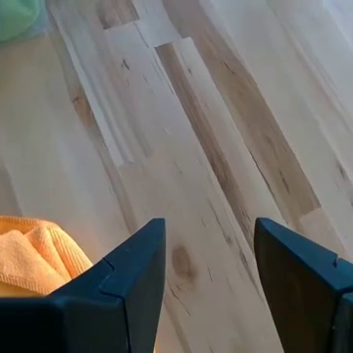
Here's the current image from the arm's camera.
- Give the lateral move that would center the gripper on the towel @ (3, 259).
- 150 mm left.
- Does the TCP fall short of the towel @ (3, 259) after 90 mm along its heading? True or false?
- True.
- To point directly at the towel @ (3, 259), which way does the arm need to shift in the wrist camera view, upward or downward?
- Down.
